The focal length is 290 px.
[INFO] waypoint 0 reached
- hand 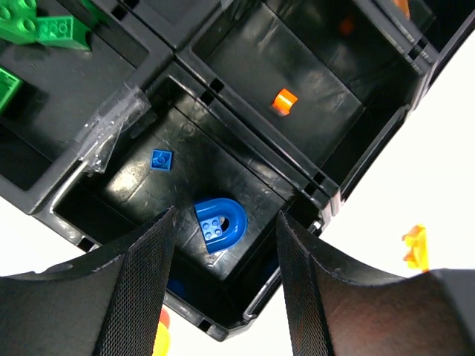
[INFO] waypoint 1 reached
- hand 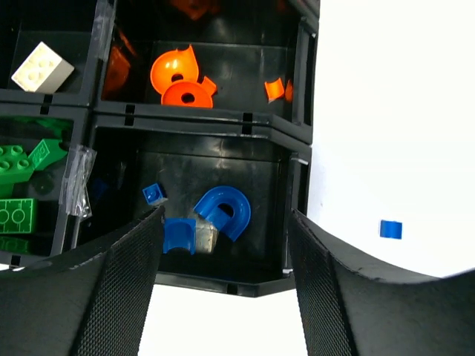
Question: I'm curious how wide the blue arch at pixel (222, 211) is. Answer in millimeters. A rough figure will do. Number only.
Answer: 48

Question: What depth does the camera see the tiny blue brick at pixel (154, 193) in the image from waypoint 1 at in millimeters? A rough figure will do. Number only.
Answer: 279

